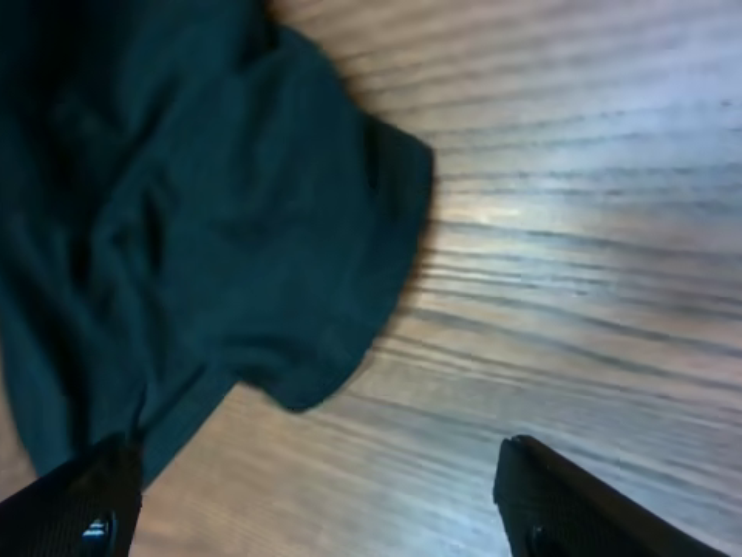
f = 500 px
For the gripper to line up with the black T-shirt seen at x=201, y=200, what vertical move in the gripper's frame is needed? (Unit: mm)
12 mm up
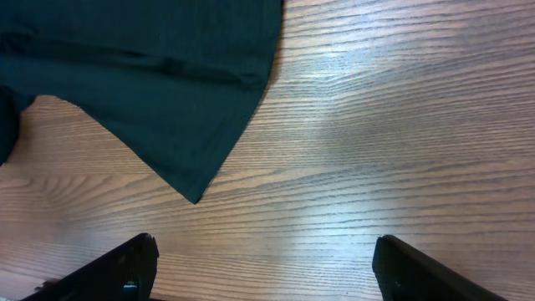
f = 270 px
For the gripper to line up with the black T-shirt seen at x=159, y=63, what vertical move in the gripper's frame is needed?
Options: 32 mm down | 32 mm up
32 mm up
